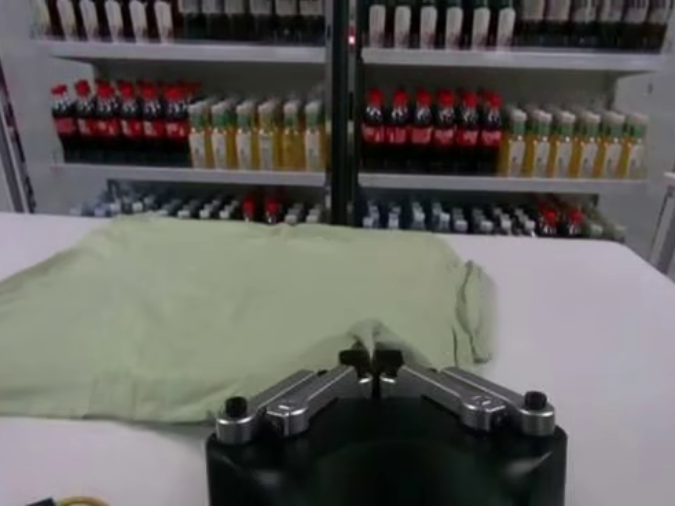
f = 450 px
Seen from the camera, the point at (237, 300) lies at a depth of 51.6cm.
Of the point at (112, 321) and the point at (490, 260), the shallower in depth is the point at (112, 321).
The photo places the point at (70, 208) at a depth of 161.7cm.
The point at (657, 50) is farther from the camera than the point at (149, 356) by 84.2cm.
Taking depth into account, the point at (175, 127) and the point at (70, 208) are 52.8cm apart.
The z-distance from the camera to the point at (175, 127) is 141.8cm.
